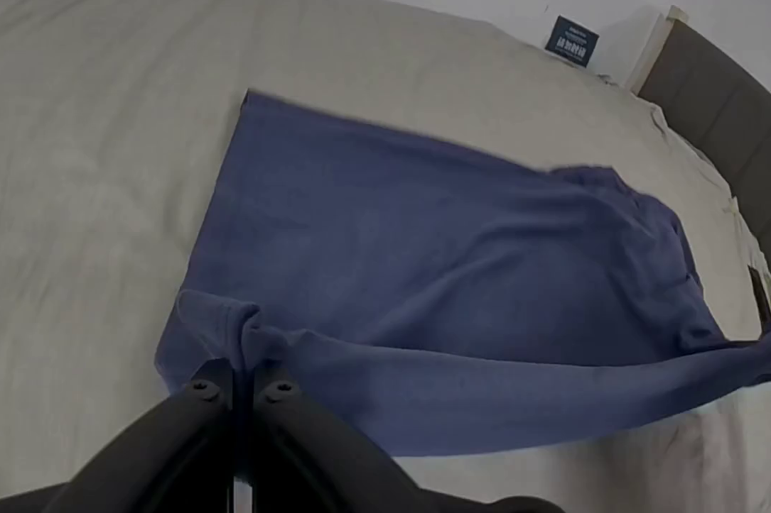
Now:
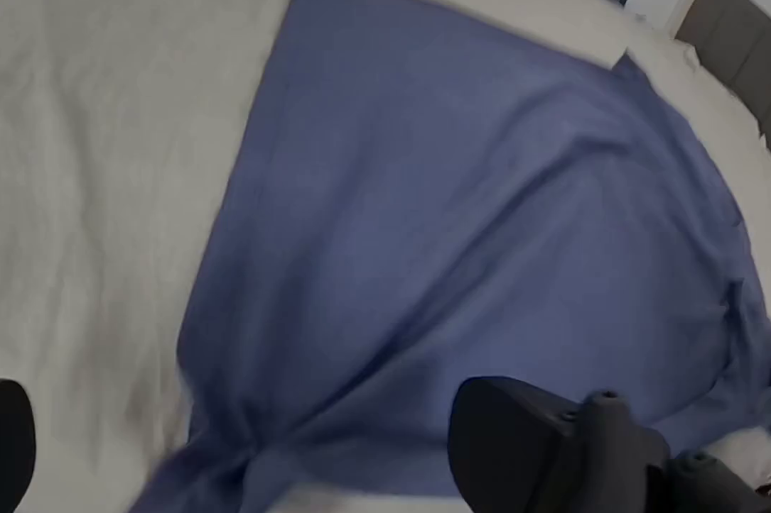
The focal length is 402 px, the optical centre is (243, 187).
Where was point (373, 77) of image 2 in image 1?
[316, 309]
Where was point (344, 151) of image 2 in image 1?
hidden
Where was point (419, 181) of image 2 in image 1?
hidden
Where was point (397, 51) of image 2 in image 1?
[347, 252]
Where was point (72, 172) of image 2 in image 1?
out of view
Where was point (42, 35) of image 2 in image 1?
out of view
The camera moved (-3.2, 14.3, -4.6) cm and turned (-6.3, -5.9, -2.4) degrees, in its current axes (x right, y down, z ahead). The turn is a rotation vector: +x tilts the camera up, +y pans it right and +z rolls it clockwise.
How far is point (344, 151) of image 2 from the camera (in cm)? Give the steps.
Same point in image 1: hidden, so can't triangulate
Depth ~ 25.0 cm
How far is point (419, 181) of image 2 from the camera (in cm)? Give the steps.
Same point in image 1: hidden, so can't triangulate
Depth ~ 24.0 cm
